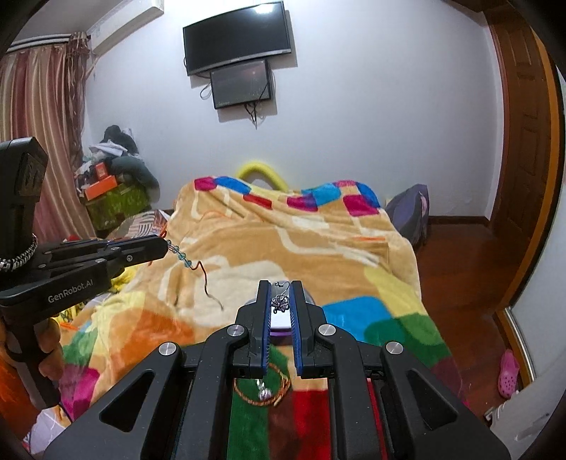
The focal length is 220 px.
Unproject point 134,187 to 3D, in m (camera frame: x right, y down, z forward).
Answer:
(-1.197, -0.397, 1.539)

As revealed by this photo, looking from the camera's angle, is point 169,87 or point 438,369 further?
point 169,87

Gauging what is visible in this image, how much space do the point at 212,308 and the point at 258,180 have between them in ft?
4.277

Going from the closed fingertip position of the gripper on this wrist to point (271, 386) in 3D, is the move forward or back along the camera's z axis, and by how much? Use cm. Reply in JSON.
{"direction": "forward", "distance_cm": 6.9}

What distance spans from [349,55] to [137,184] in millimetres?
1893

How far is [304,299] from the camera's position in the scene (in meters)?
0.101

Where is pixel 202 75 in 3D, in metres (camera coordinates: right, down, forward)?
(-0.517, -1.126, 1.183)

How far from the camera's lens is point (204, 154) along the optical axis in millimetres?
1502

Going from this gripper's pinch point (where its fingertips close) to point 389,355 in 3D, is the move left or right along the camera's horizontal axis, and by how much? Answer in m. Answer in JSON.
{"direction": "right", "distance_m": 0.039}

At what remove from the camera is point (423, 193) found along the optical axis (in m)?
1.155

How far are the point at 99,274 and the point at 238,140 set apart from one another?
1.497 m

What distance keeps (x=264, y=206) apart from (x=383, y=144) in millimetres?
1047

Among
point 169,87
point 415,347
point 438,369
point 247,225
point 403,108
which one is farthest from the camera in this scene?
point 169,87

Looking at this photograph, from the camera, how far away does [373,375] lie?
62 millimetres

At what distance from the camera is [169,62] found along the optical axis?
1.125m

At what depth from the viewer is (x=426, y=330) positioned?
23.4 centimetres

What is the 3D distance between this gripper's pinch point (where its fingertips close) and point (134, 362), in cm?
22.5

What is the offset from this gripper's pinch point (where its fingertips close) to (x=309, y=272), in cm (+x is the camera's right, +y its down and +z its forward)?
(5.9, 3.1, 25.1)

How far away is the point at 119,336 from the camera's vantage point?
0.725ft

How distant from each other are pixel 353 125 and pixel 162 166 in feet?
4.941

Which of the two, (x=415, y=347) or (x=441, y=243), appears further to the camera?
(x=441, y=243)

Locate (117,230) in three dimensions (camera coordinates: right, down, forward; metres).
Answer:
(-0.980, -0.024, 1.096)

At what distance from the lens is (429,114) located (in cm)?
106.4

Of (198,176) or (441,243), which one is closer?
(441,243)

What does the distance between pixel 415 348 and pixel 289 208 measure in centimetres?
62.9

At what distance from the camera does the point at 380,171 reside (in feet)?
4.470

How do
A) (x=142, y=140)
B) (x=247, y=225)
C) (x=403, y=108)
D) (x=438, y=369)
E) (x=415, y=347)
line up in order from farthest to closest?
(x=142, y=140)
(x=403, y=108)
(x=247, y=225)
(x=415, y=347)
(x=438, y=369)
